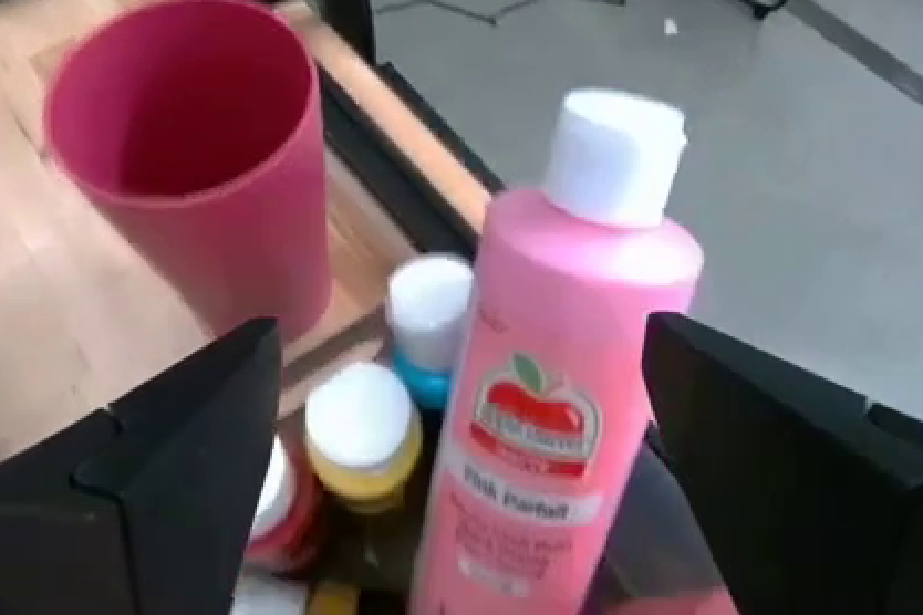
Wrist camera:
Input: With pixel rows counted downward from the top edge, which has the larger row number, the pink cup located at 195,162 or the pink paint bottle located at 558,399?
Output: the pink paint bottle
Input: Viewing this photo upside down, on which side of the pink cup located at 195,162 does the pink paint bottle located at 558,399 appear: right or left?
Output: left
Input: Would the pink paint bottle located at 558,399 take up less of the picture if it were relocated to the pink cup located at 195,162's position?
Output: yes
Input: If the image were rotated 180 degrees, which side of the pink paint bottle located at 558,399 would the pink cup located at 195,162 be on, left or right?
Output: right
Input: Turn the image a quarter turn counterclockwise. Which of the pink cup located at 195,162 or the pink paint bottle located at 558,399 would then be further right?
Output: the pink paint bottle
